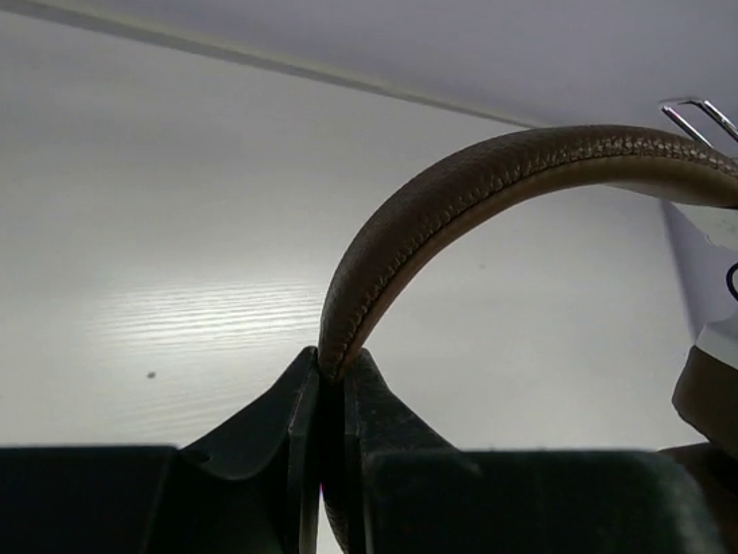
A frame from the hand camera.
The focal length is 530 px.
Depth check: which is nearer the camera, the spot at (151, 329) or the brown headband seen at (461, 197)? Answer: the brown headband seen at (461, 197)
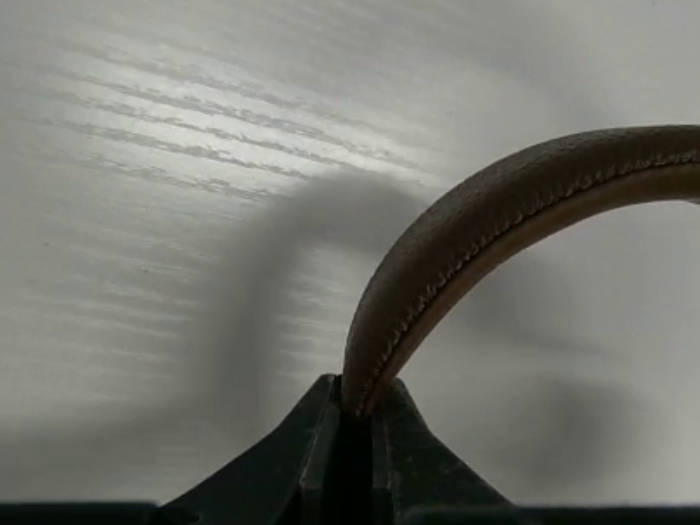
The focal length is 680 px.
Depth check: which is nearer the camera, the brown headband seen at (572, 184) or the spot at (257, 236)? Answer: the brown headband seen at (572, 184)
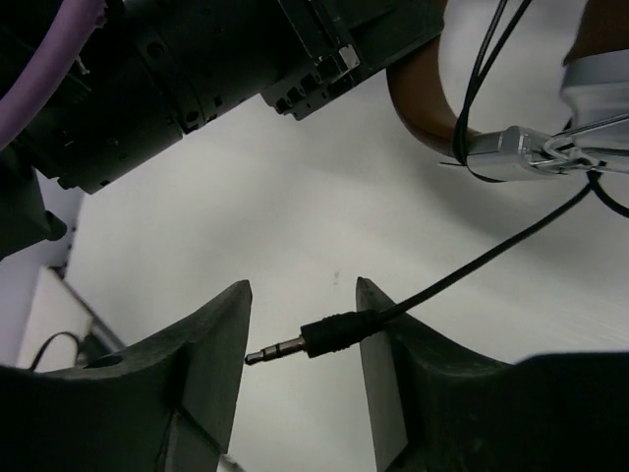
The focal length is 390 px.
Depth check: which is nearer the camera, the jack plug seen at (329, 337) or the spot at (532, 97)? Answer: the jack plug seen at (329, 337)
